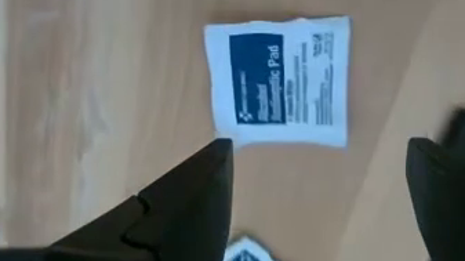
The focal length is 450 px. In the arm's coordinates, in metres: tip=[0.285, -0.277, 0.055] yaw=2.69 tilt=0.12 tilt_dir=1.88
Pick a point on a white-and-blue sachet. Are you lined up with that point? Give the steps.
White-and-blue sachet: pixel (279, 80)
Spot straight below the gripper: (294, 68)
Gap right in the picture: about -0.005 m
Gap up in the picture: about -0.005 m
Picture right, in the arm's axes = (cos(yaw), sin(yaw)) = (cos(2.69), sin(2.69)) = (-0.900, 0.436)
Picture up, in the arm's axes = (-sin(yaw), cos(yaw)) = (-0.436, -0.900)
Move = gap right * picture right + gap up * picture up = -0.005 * (-0.900, 0.436) + (-0.005) * (-0.436, -0.900) = (0.007, 0.002) m
Goal = tip + move = (0.285, -0.277) + (0.007, 0.002) = (0.292, -0.275) m
Distance to move = sqrt(0.007^2 + 0.002^2) = 0.007 m
Lined up (within 0.02 m)? 0.007 < 0.02, so yes
